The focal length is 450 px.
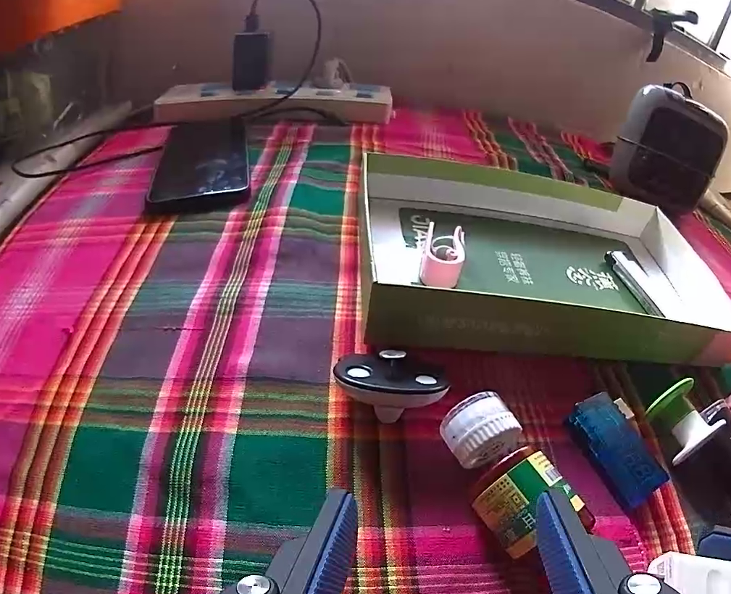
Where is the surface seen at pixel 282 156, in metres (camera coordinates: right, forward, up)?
(-0.073, 0.365, 0.121)

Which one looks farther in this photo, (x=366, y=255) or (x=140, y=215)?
(x=140, y=215)

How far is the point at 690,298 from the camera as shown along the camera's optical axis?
10.50 inches

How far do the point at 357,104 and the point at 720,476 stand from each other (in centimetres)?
44.4

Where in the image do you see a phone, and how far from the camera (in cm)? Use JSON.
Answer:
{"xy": [199, 164], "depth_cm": 32.3}

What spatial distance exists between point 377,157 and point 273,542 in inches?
9.55

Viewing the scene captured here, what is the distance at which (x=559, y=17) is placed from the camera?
0.457 meters

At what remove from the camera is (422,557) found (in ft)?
0.442

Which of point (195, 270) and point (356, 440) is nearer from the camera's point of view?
point (356, 440)

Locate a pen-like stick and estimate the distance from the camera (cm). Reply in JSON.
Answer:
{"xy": [634, 275], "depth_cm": 26.9}

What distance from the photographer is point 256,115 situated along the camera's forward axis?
429mm

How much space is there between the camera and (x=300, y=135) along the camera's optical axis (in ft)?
1.319

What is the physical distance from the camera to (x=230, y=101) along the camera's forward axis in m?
0.423

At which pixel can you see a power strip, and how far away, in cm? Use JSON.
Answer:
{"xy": [257, 99], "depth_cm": 42.5}

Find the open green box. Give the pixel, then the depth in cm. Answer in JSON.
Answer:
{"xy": [553, 326], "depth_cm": 19.8}

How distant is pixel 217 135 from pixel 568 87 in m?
0.445

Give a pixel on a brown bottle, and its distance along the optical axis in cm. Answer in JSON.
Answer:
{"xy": [513, 497], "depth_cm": 12.6}

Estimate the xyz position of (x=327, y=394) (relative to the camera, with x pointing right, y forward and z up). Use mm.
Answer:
(-16, 186, -40)

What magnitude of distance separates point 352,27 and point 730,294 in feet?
1.675

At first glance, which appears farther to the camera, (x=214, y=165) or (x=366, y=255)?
(x=214, y=165)

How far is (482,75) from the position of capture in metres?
0.522

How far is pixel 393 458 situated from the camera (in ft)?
0.540
